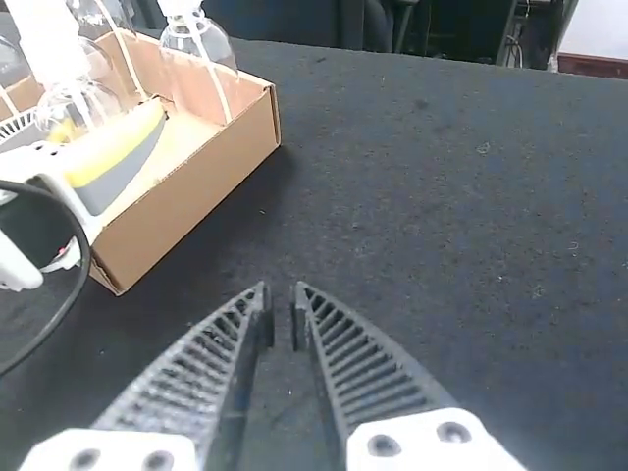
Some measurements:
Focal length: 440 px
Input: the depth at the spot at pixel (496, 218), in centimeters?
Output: 25.5 centimeters
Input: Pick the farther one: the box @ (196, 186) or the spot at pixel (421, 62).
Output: The spot at pixel (421, 62)
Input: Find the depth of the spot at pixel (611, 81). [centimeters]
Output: 32.0 centimeters
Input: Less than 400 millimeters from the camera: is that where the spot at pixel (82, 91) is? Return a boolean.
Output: True
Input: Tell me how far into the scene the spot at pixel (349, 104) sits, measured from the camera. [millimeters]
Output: 326 millimeters
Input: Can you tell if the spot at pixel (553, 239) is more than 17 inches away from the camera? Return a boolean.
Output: False
